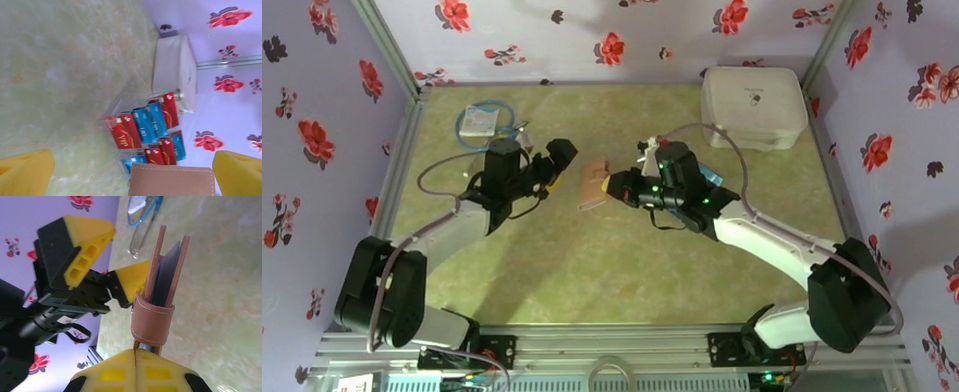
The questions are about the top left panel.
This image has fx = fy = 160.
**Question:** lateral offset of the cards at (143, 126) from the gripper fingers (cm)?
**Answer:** 2.0 centimeters to the right

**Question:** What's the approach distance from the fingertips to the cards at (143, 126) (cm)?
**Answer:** about 18.3 centimeters

